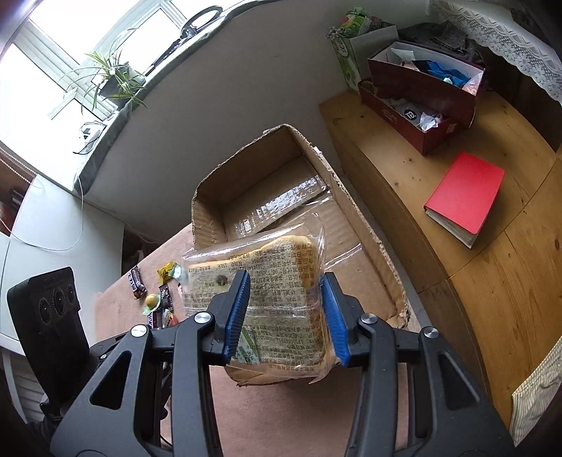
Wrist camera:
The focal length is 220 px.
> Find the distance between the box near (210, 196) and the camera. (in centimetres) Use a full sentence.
From the viewpoint of this photo, the box near (210, 196) is 30.8 centimetres away.
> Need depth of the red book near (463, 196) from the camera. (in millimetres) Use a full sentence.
Measured from the camera, the red book near (463, 196) is 350 millimetres away.
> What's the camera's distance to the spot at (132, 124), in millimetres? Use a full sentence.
The camera sees the spot at (132, 124) at a depth of 518 millimetres.
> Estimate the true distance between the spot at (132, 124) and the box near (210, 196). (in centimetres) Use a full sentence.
A straight line from the spot at (132, 124) to the box near (210, 196) would be 50.3 centimetres long.
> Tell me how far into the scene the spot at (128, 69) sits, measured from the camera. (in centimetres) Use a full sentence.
The spot at (128, 69) sits 34.5 centimetres from the camera.
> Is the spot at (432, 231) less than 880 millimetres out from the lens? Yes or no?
yes
